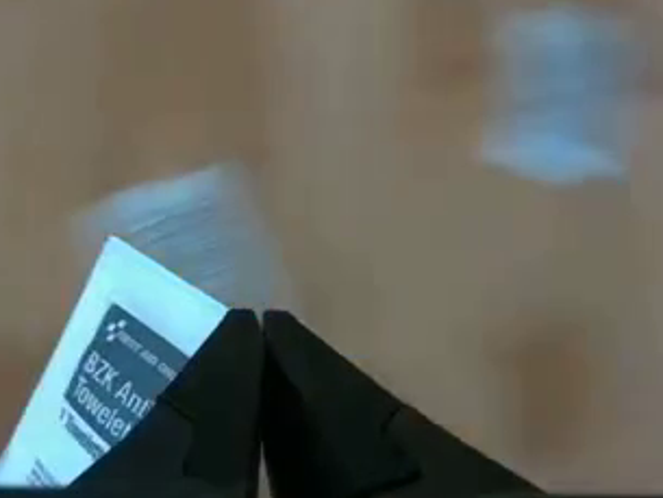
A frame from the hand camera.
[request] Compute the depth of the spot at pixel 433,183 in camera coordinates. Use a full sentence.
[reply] The distance between the lens and the spot at pixel 433,183 is 20.9 cm.
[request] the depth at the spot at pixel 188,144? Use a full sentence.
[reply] The spot at pixel 188,144 appears at a camera distance of 18.9 cm.
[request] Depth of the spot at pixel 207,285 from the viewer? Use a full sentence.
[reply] From the viewpoint of this photo, the spot at pixel 207,285 is 17.6 cm away.
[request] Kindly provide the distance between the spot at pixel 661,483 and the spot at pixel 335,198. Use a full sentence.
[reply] Measured point to point, the spot at pixel 661,483 and the spot at pixel 335,198 are 10.9 cm apart.
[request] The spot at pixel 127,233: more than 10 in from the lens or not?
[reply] nope
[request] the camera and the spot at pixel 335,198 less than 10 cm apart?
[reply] nope
